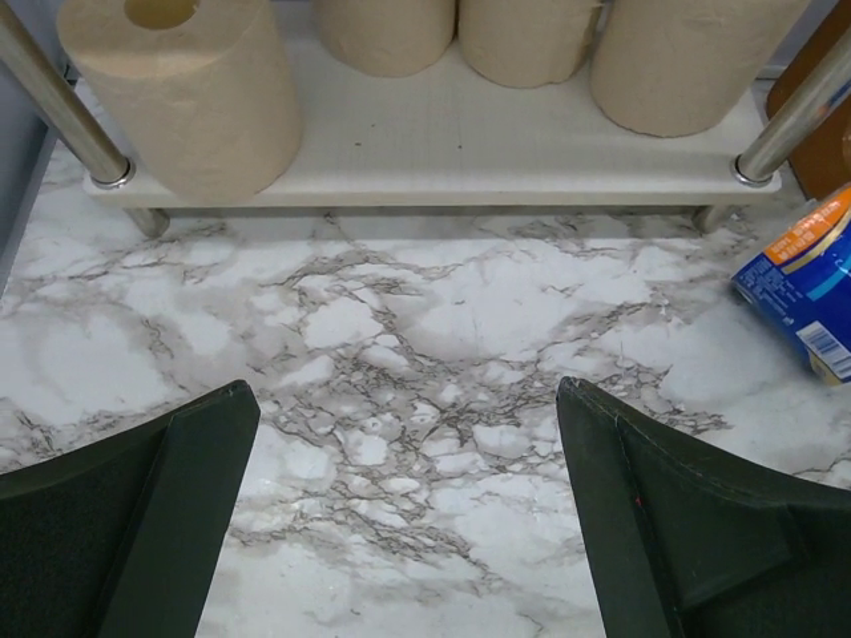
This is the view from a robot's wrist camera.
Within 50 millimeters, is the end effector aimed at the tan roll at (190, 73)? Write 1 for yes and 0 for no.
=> 0
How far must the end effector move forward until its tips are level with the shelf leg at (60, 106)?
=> 212 millimeters
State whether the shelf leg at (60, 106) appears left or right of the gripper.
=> left
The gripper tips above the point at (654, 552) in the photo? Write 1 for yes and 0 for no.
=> 1
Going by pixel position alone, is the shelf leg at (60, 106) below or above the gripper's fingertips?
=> above
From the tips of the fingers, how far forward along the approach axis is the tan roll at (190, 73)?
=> 188 millimeters
